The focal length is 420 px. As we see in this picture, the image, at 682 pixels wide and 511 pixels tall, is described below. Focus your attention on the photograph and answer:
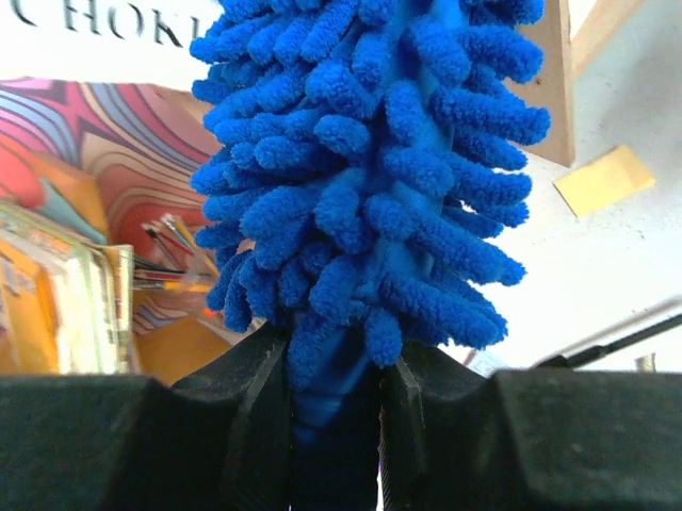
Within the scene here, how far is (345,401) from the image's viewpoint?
9.9cm

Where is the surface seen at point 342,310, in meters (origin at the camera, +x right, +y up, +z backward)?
(0.000, -0.012, -0.091)

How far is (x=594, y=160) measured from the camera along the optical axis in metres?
0.454

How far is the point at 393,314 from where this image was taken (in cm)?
9.7

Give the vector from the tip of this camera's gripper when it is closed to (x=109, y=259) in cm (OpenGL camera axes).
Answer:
(-17.0, 1.5, -15.9)

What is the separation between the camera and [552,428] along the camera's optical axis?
0.033 metres

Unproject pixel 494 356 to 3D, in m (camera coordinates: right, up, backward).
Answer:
(0.150, -0.099, -0.406)

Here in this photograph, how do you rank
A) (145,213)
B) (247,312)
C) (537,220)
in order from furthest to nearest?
(145,213) → (537,220) → (247,312)

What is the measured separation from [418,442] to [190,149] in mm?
588

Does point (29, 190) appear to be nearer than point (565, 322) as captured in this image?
No

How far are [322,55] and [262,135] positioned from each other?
0.022 m

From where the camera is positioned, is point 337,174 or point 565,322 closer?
point 337,174

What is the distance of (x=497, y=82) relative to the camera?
0.318 feet

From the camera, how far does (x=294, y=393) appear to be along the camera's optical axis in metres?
0.101

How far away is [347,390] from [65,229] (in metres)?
0.330

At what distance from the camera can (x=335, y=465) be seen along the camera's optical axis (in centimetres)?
10.1

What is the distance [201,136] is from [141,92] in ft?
0.304

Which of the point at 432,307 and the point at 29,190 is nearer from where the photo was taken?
the point at 432,307

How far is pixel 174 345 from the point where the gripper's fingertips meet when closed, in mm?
475

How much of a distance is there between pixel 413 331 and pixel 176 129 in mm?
555

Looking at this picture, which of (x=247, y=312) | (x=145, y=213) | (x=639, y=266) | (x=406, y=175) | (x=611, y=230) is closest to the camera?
(x=406, y=175)

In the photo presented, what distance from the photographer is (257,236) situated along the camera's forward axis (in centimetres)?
9.3

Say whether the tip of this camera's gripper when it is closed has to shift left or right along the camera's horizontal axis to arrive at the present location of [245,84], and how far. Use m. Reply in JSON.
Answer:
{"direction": "left", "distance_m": 0.023}

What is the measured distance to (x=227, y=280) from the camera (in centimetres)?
11.6

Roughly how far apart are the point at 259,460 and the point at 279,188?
0.055 metres

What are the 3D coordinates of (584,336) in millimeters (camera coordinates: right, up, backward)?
(223, -75, -380)

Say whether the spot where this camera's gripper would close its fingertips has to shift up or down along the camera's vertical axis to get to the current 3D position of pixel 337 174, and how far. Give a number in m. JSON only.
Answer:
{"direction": "up", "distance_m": 0.036}
